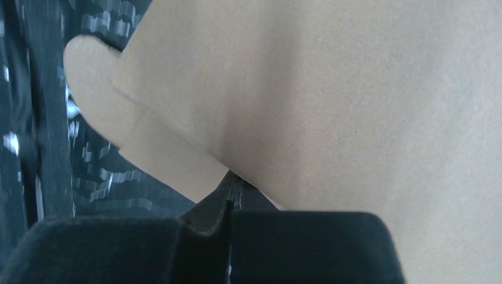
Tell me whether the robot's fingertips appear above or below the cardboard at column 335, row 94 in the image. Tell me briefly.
The robot's fingertips appear below the cardboard at column 335, row 94 in the image.
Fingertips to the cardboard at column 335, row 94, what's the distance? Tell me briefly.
About 7.1 cm straight-line.
